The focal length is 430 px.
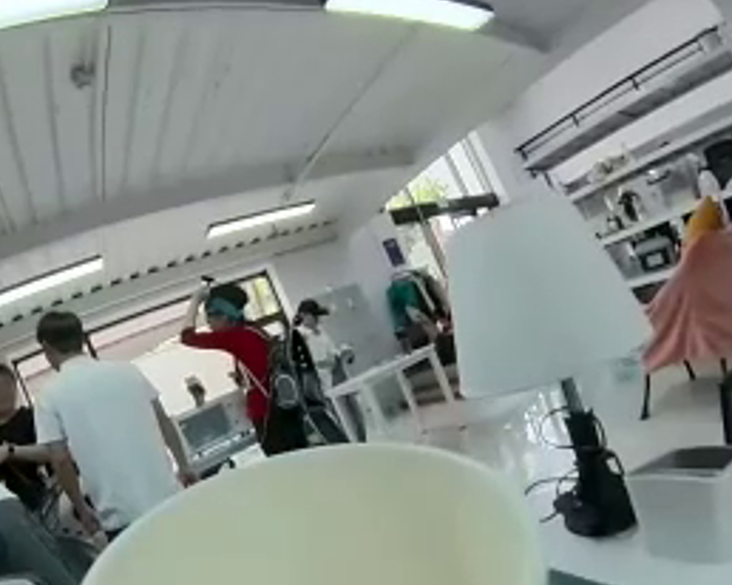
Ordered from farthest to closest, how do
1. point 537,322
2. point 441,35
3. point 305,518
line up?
1. point 441,35
2. point 537,322
3. point 305,518

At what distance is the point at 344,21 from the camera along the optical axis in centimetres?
265.2

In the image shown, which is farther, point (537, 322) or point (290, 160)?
point (290, 160)

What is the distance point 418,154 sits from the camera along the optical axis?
478.3 cm

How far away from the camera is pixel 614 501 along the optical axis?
397 mm

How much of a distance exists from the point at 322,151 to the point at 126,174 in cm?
167.9

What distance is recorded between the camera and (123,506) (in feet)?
3.873

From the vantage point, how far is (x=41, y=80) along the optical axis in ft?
6.162

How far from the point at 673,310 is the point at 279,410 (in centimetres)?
191.2

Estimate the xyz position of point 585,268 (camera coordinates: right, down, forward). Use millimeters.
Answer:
(203, -29, 392)

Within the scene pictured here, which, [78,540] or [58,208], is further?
[58,208]

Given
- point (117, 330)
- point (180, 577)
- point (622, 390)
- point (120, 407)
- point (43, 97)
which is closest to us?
point (180, 577)

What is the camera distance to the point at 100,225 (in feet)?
10.016

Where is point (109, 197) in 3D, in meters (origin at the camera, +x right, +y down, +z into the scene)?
(-1.956, -0.834, 3.111)

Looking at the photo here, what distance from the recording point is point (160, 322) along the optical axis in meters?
4.240

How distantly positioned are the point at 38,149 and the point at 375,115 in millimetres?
2687

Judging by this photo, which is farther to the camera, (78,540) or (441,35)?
(441,35)

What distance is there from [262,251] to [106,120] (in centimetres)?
253.3

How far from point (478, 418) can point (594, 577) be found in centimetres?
337.8

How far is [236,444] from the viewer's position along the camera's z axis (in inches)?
85.09

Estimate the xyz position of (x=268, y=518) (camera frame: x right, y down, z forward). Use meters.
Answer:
(-0.026, 0.059, 0.101)

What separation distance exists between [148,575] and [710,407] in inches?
100.07

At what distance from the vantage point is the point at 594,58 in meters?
3.688
